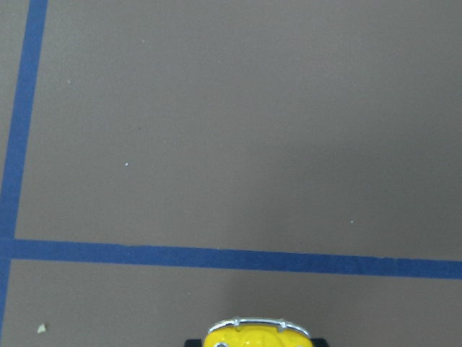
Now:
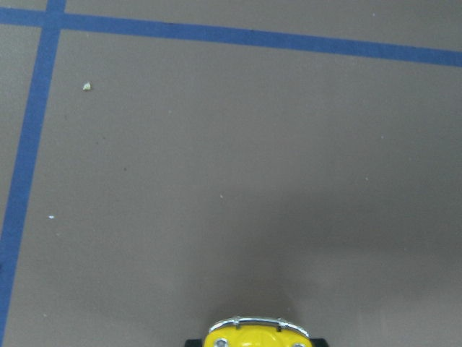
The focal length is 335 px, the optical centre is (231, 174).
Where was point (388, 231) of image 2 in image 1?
out of view
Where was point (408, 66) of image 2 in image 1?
[387, 278]
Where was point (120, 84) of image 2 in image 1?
[78, 321]
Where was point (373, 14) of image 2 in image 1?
[352, 218]
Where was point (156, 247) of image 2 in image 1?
out of view
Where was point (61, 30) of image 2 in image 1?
[12, 258]
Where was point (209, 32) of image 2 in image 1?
[174, 252]
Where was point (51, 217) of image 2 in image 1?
out of view
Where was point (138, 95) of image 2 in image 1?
[98, 332]
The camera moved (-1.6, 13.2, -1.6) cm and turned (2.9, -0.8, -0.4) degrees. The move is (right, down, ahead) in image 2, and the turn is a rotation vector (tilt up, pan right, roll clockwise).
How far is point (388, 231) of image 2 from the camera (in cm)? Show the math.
Match in image 1: out of view, so can't triangulate
Estimated depth ≈ 18.0 cm
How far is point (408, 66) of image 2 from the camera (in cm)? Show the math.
Match in image 1: (387, 278)
Lens distortion: small
Corrected for the turn = (387, 278) rotated by (-2.9, 0.8, 0.4) degrees = (395, 299)
Shift in y = 299 - 66 = 233 px
Pixels from centre = 299 - 174 = 125 px
Depth = (focal length · move down - pixels from centre · move ahead) / shift = (335 · 13.2 - 125 · (-1.6)) / 233 = (4422 - (-200)) / 233 = 4622 / 233 = 19.8 cm
